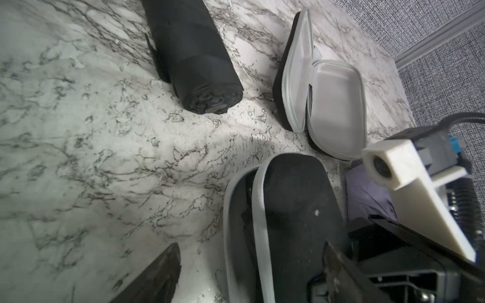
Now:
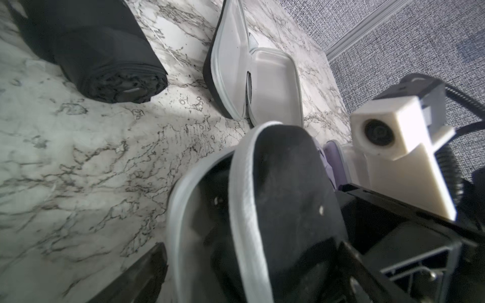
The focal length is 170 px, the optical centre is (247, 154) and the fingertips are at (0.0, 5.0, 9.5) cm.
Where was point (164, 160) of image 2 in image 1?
[233, 165]
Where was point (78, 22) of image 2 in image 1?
[189, 53]
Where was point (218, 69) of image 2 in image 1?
[288, 86]
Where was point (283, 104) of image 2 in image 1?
[344, 118]
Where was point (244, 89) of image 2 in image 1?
[304, 102]
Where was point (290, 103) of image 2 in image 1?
[352, 117]
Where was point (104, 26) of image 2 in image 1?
[205, 55]
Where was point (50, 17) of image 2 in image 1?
[172, 50]
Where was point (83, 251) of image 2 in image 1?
[174, 231]
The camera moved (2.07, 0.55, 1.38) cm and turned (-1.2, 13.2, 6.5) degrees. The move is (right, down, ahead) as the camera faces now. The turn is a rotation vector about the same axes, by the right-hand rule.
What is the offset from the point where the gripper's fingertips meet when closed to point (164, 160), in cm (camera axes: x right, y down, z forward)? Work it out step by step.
In image 1: (233, 165)
Lens distortion: small
Without the rotation = (233, 165) rotated by (1.2, -13.2, -6.5) degrees = (193, 166)
Shift in x = 193 − 164 = 29 px
Pixels from centre = 193 − 247 = -54 px
Depth = (focal length × move right − pixels from centre × move ahead) / shift = (170 × 2.07 − (-54) × 1.38) / 29 = (351.9 − (-74.52)) / 29 = 426.42 / 29 = 14.7 cm
Right of the camera = (x − centre x) × depth / focal length = (164 − 247) × 14.7 / 170 = -7.2 cm
Down from the camera = (y − centre y) × depth / focal length = (160 − 154) × 14.7 / 170 = 0.5 cm
Offset = (right, down, depth) − fingertips = (-7.2, 0.5, 14.7) − (0.0, 5.0, 9.5) = (-7.2, -4.5, 5.2) cm
Between the fingers? no
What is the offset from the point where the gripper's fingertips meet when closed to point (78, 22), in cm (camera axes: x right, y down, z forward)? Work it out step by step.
In image 1: (189, 53)
Lens distortion: small
Without the rotation = (189, 53) rotated by (1.2, -13.2, -6.5) degrees = (126, 46)
Shift in x = 126 − 78 = 48 px
Pixels from centre = 126 − 247 = -121 px
Depth = (focal length × move right − pixels from centre × move ahead) / shift = (170 × 2.07 − (-121) × 1.38) / 48 = (351.9 − (-166.98)) / 48 = 518.88 / 48 = 10.8 cm
Right of the camera ≈ -10.8 cm
Down from the camera ≈ -7.9 cm
Offset = (right, down, depth) − fingertips = (-10.8, -7.9, 10.8) − (0.0, 5.0, 9.5) = (-10.8, -12.9, 1.3) cm
Between the fingers? no
